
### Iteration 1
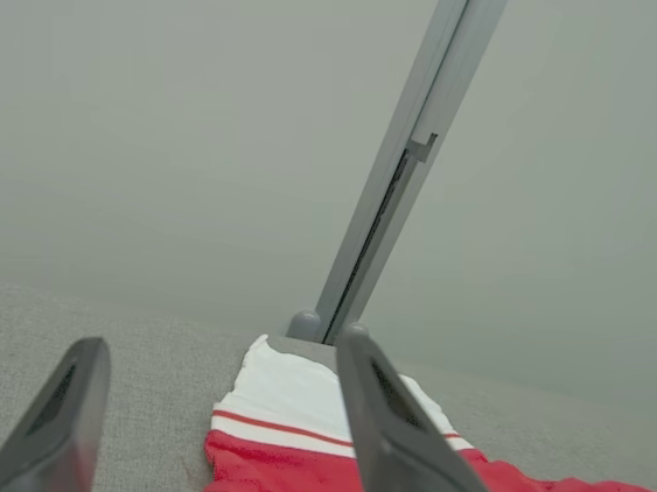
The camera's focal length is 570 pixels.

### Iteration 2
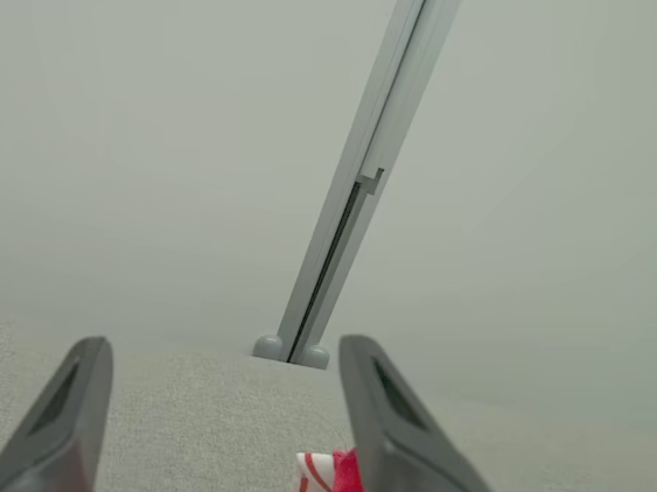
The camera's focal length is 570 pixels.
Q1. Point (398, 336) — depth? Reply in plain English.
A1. Point (398, 336) sits 33.4 inches from the camera.

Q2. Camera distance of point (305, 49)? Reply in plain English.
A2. Point (305, 49) sits 27.4 inches from the camera.

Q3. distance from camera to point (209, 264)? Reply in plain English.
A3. In this image, the depth of point (209, 264) is roughly 29.4 inches.

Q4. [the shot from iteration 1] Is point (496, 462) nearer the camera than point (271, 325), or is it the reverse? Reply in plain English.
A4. Of point (271, 325) and point (496, 462), the one nearer the lens is point (496, 462).

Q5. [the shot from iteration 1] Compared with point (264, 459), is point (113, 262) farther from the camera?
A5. yes

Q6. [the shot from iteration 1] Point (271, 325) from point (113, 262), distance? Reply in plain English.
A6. The real-world distance between point (271, 325) and point (113, 262) is approximately 8.9 inches.

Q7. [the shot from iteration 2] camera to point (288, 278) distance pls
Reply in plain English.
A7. From the lens, point (288, 278) is about 30.8 inches away.

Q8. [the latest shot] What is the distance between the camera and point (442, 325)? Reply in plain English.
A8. Looking through the camera, point (442, 325) is about 34.1 inches away.

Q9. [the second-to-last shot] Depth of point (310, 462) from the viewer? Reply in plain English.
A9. Point (310, 462) lies at roughly 10.9 inches from the camera.

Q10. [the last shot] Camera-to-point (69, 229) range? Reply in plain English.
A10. The z-distance from the camera to point (69, 229) is 26.8 inches.

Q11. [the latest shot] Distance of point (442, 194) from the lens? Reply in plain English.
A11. By my estimate, point (442, 194) is 31.4 inches from the camera.

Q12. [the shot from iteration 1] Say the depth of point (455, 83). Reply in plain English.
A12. The depth of point (455, 83) is 27.7 inches.

